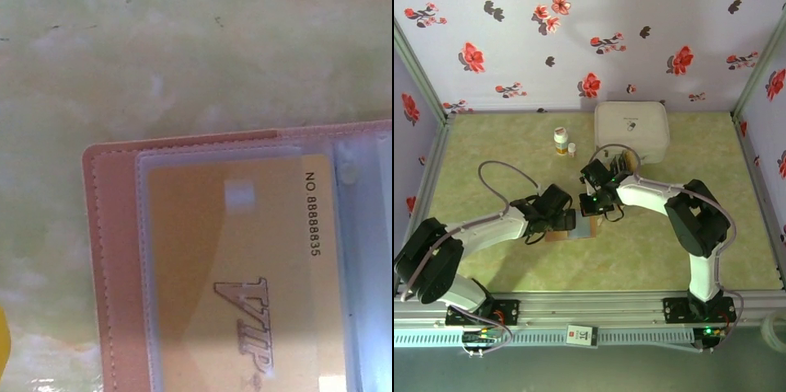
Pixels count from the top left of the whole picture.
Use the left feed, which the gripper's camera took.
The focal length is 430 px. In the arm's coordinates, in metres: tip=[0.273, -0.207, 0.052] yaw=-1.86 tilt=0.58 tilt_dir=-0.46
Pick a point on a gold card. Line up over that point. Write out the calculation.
Gold card: at (238, 310)
Spot straight below the gripper: (208, 273)
Gap right in the image ≈ 0.009 m
Gap up in the image ≈ -0.012 m
Image right, in the arm's axes = (cos(yaw), sin(yaw)) = (cos(-1.86), sin(-1.86)) = (-0.285, -0.958)
Image up, in the arm's axes = (-sin(yaw), cos(yaw)) = (0.958, -0.285)
Move = gap right · image right + gap up · image up = 0.009 · (-0.285, -0.958) + (-0.012) · (0.958, -0.285) = (-0.014, -0.005) m
New position = tip + move = (0.273, -0.207) + (-0.014, -0.005) = (0.259, -0.212) m
Distance to move = √((-0.014)² + (-0.005)²) = 0.015 m
Lined up already (within 0.02 m)? 0.015 < 0.02, so yes
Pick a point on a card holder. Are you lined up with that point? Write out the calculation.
Card holder: at (112, 266)
Spot straight below the gripper: (208, 273)
Gap right in the image ≈ -0.029 m
Gap up in the image ≈ 0.001 m
Image right, in the arm's axes = (cos(yaw), sin(yaw)) = (cos(-1.86), sin(-1.86)) = (-0.285, -0.958)
Image up, in the arm's axes = (-sin(yaw), cos(yaw)) = (0.958, -0.285)
Move = gap right · image right + gap up · image up = -0.029 · (-0.285, -0.958) + 0.001 · (0.958, -0.285) = (0.009, 0.027) m
New position = tip + move = (0.273, -0.207) + (0.009, 0.027) = (0.282, -0.180) m
Distance to move = √(0.009² + 0.027²) = 0.028 m
Lined up (within 0.02 m)? 0.028 ≥ 0.02, so no
